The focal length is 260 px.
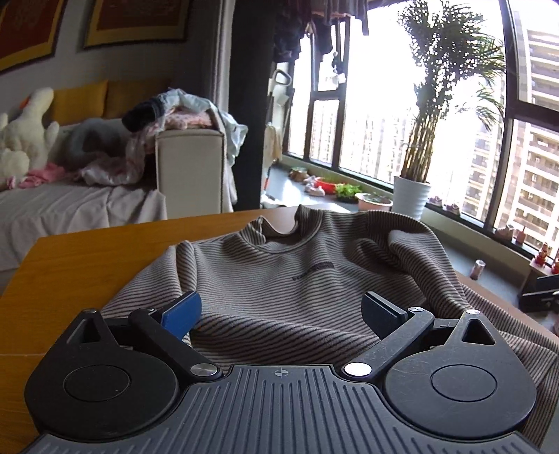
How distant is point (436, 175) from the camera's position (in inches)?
75.52

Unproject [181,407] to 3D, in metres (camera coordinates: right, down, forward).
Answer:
(-0.022, 0.039, 0.046)

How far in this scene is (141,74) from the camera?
1242 millimetres

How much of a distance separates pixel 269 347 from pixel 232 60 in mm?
1434

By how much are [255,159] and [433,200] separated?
1.546m

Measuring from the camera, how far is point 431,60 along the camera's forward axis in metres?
1.450

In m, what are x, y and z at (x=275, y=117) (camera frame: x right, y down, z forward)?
(-0.080, -1.863, 4.036)

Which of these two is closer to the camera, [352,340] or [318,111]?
[352,340]

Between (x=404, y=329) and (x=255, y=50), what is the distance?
1.557m

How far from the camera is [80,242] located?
1.010 ft

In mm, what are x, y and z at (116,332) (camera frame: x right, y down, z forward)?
(-64, 40, 82)

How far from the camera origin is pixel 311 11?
1.806 metres

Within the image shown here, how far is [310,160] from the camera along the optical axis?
363.2 cm

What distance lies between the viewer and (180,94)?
0.779 meters

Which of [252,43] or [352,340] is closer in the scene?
[352,340]

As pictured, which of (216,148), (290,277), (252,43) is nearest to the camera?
(290,277)

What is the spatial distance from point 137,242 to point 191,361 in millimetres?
317

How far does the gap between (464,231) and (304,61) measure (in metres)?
3.232

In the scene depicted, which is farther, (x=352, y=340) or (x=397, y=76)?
(x=397, y=76)

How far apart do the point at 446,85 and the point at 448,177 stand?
0.767 meters

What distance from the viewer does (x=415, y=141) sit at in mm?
1745

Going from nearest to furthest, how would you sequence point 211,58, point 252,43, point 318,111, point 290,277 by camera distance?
point 290,277, point 211,58, point 252,43, point 318,111

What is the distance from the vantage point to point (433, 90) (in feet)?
5.042
